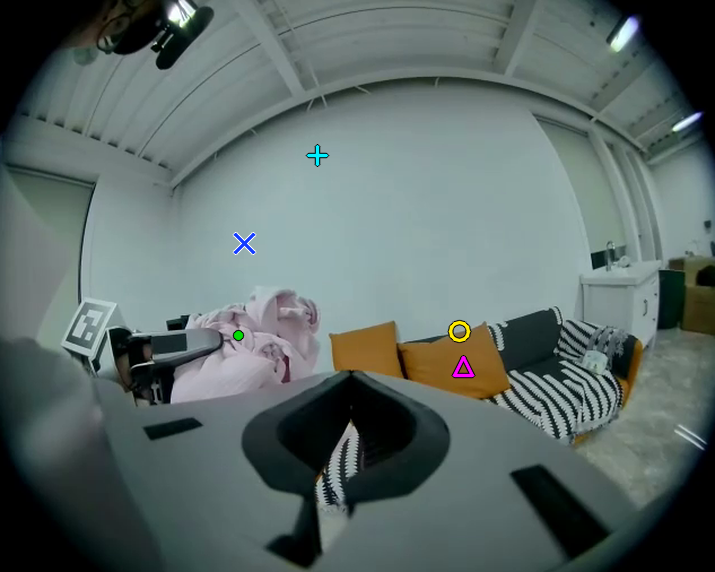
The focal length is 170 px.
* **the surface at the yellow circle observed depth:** 36.1in
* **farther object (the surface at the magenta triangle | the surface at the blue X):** The surface at the blue X
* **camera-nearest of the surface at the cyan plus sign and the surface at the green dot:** The surface at the green dot
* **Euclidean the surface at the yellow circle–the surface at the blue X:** 64.5in
